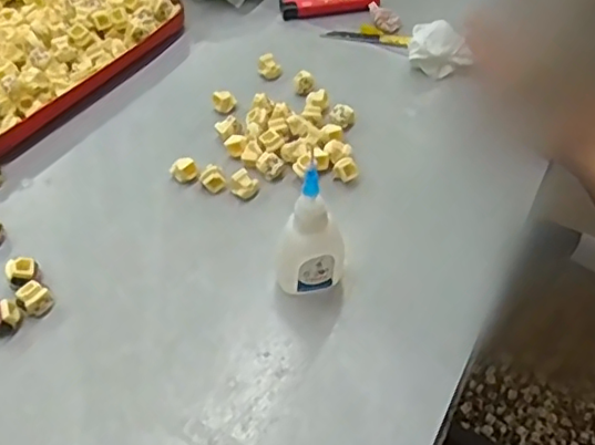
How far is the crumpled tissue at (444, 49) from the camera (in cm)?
47.6
